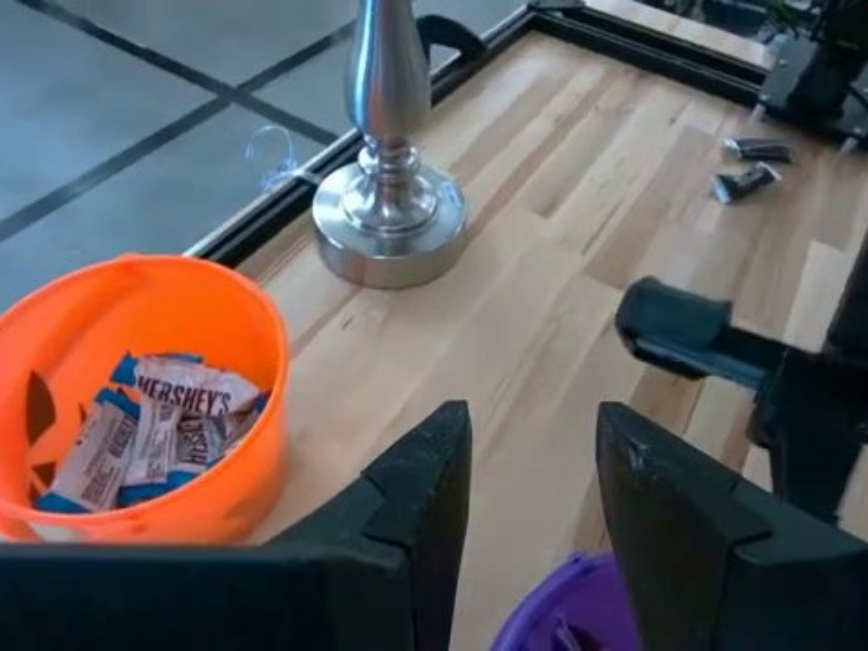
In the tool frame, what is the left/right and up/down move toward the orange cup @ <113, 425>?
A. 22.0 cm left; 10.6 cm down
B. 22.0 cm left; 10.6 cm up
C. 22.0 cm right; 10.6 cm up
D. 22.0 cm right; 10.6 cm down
A.
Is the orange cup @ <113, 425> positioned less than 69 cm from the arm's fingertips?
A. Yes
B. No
A.
